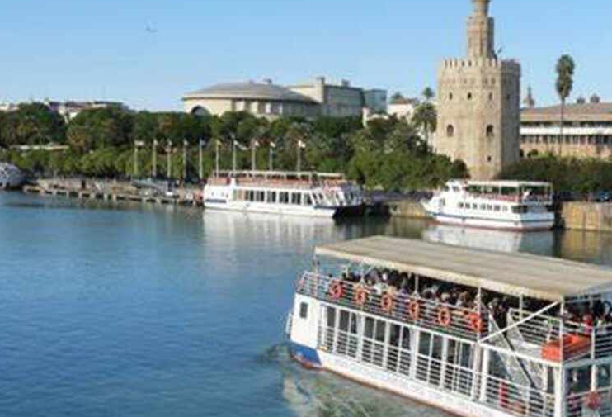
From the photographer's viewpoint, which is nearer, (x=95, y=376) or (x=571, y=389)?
(x=571, y=389)

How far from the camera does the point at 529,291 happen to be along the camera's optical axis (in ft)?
104

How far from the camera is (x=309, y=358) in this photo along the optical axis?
130ft

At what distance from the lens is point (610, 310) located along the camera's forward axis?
110ft

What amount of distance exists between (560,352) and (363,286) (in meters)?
9.10

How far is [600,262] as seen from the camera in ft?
246

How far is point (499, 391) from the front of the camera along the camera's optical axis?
32220mm

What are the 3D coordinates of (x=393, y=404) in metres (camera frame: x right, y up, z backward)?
(2.74, -6.15, -34.95)

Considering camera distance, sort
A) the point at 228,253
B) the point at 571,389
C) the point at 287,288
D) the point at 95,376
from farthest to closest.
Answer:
the point at 228,253, the point at 287,288, the point at 95,376, the point at 571,389

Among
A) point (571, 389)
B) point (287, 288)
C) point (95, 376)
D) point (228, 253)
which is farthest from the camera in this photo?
point (228, 253)

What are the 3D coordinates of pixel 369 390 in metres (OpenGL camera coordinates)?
(2.10, -5.98, -36.62)

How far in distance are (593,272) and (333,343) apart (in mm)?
9644

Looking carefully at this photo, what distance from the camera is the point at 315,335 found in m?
39.4

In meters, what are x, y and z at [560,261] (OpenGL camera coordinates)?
(8.34, -1.73, -36.39)

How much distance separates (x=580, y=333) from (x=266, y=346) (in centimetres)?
1627

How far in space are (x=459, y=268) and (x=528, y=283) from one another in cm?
336

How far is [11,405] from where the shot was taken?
117 ft

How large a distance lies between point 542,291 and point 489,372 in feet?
10.5

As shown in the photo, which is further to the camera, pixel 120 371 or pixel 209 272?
pixel 209 272

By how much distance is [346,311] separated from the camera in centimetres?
3830

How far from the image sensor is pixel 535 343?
3191 centimetres

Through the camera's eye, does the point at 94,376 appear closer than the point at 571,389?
No

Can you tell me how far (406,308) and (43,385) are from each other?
12.7 metres
